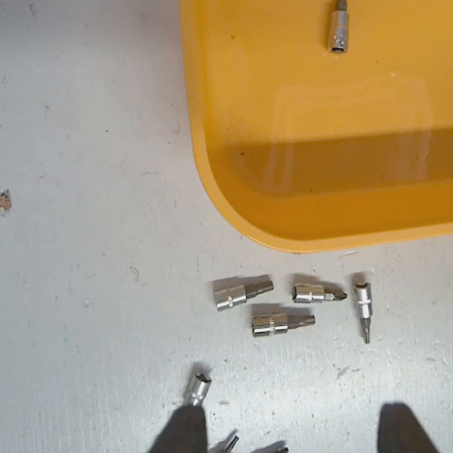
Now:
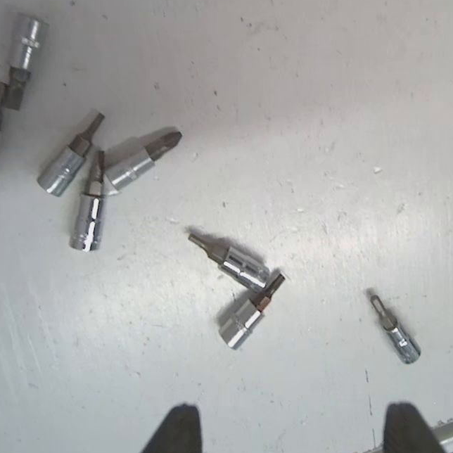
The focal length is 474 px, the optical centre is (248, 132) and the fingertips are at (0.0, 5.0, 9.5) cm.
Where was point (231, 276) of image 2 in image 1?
out of view
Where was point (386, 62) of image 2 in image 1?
[435, 392]
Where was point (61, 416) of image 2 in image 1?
out of view
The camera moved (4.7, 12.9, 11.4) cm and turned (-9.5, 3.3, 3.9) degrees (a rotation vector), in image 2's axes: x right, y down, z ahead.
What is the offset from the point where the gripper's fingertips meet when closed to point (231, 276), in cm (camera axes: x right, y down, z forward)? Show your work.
Match in image 1: out of view, so can't triangulate
Depth ≈ 21.9 cm
Right of the camera ≈ -0.8 cm
Down from the camera ≈ 6.3 cm
From the fingertips = (right, down, depth) - fingertips = (-0.8, 6.3, 21.9) - (0.0, 5.0, 9.5) = (-0.8, 1.3, 12.4) cm
Would closing now pinch that exact spot? no
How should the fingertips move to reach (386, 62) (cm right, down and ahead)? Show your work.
Match in image 1: (435, 392)
Lens distortion: small, but non-square pixels can throw off triangulation
Depth ≈ 22.6 cm
Right of the camera ≈ 6.6 cm
Down from the camera ≈ -3.1 cm
From the fingertips = (right, down, depth) - fingertips = (6.6, -3.1, 22.6) - (0.0, 5.0, 9.5) = (6.6, -8.1, 13.1) cm
Would closing now pinch that exact spot? no
